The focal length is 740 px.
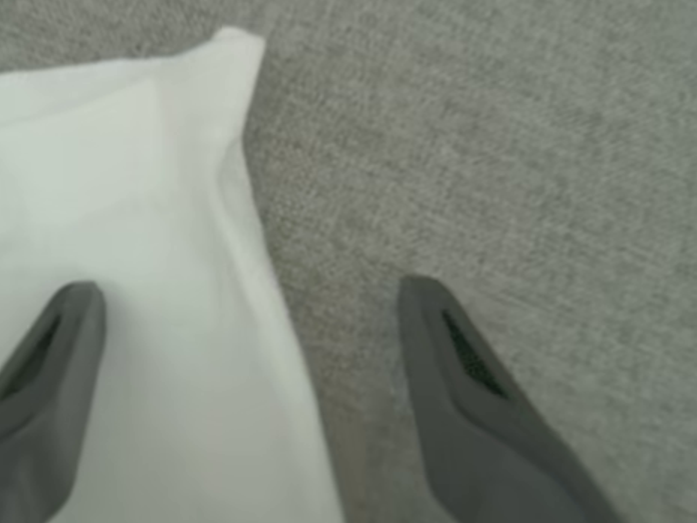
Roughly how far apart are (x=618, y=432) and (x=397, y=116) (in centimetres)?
6.3

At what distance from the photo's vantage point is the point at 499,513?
0.081 m

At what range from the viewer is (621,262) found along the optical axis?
0.135 m

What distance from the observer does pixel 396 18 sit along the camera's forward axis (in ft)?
0.446

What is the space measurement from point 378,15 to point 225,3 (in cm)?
2.8

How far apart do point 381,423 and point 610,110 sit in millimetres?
71

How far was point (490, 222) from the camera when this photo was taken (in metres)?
0.131

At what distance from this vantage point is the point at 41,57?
0.117m

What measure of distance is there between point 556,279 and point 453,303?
0.033 m

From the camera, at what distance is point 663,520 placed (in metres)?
0.127

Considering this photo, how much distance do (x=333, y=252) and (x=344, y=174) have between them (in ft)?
0.045

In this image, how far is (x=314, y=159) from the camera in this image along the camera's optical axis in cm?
12.5

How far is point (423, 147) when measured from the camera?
13.1cm

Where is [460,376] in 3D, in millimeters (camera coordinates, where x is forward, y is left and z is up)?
(91, -13, -14)

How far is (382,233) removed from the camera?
0.126 meters

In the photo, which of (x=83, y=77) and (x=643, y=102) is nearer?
(x=83, y=77)

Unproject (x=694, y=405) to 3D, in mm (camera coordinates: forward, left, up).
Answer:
(133, -56, -24)

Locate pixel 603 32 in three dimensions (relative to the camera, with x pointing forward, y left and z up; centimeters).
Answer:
(14.7, -4.7, 4.3)
